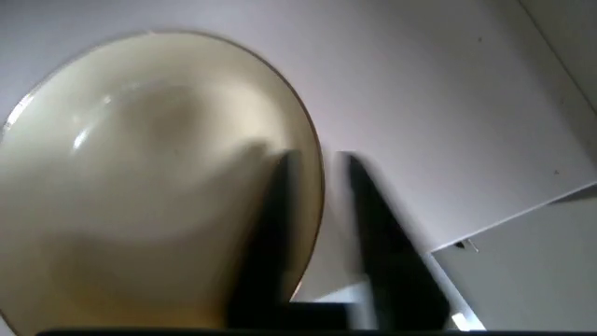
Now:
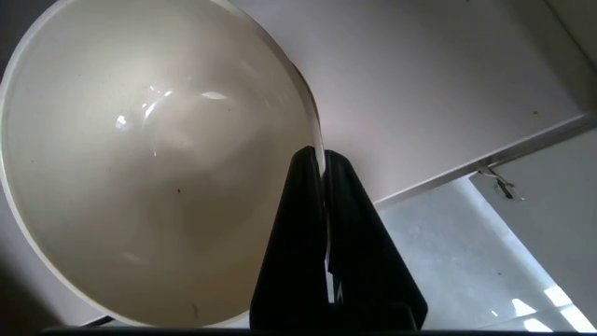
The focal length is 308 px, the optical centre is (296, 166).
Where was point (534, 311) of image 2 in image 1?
out of view
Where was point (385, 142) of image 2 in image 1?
[398, 195]
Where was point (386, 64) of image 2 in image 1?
[397, 96]
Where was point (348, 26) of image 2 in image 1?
[348, 42]
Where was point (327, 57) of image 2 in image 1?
[321, 76]
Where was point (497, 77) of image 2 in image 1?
[527, 126]
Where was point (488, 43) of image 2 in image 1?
[515, 86]
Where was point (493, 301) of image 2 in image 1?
out of view
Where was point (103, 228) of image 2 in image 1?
out of view
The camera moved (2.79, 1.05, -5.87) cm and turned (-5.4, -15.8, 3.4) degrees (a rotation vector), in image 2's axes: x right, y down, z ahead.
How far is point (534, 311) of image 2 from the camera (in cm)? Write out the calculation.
Match in image 1: out of view, so can't triangulate
Estimated depth ≈ 47.0 cm
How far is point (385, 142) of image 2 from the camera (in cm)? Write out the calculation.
Match in image 1: (398, 195)
Lens distortion: small
Without the rotation = (398, 195) rotated by (5.4, 15.8, -3.4) degrees = (505, 158)
Parallax in x = 505 - 385 = 120 px
Pixels from centre = 505 - 296 = 209 px
Depth = (focal length × move right - pixels from centre × move ahead) / parallax = (308 × 2.79 - 209 × (-5.87)) / 120 = (859.32 - (-1226.83)) / 120 = 2086.15 / 120 = 17.4 cm
